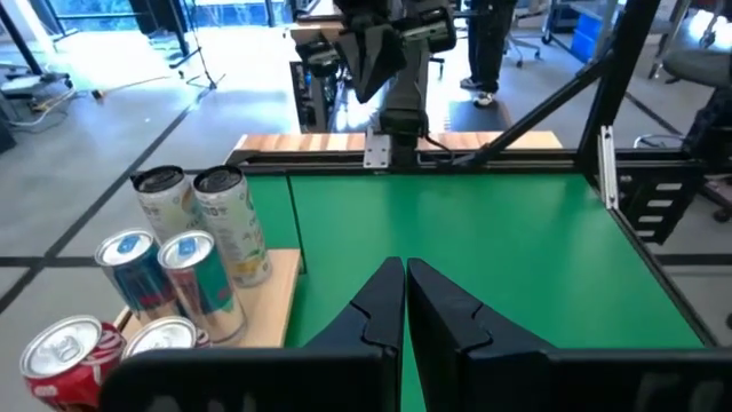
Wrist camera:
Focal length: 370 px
Query: Checking: how far is point 491,126 from my camera right now (mm)? Digits only.
Result: 2622
Query: Range to point 277,251 (mm)? Digits only.
Result: 545
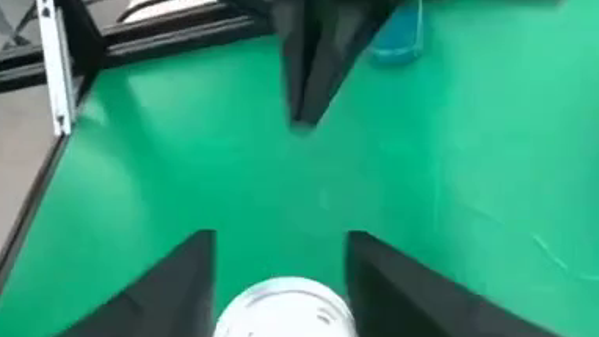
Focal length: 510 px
Query: Checking: how far is point 135,188 from my camera right now (mm)? Digits only.
Result: 431
Query: Range to point 10,281 (mm)? Digits only.
Result: 382
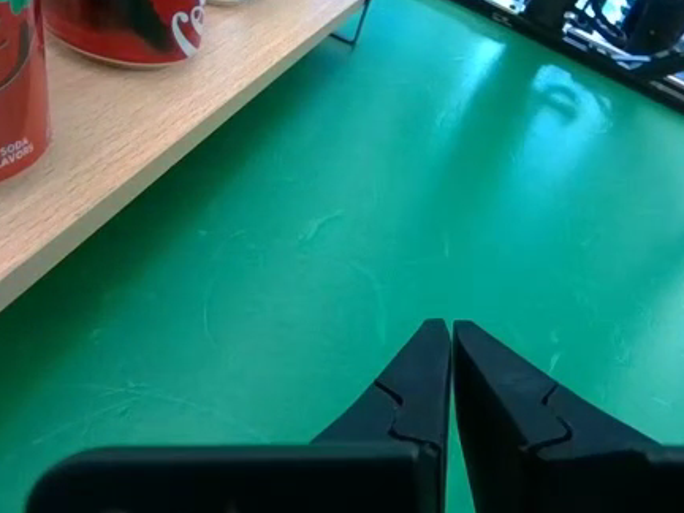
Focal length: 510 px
Query: Checking: how far is point 634,30 from my camera right now (mm)? Digits only.
Result: 631
Query: Range to point 509,311 (mm)? Digits only.
Result: 266
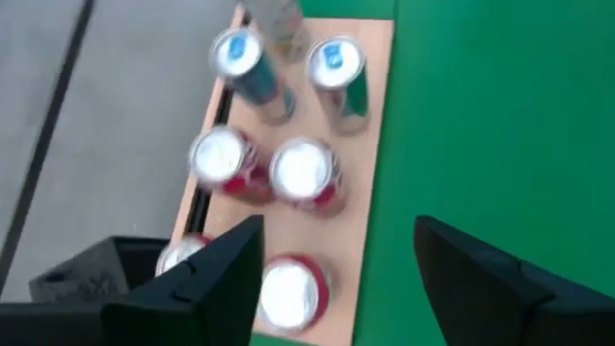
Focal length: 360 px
Query: Checking: how far is point 150,9 from my camera right now (mm)? Digits only.
Result: 1673
Query: Range to point 129,96 (mm)? Digits only.
Result: 1581
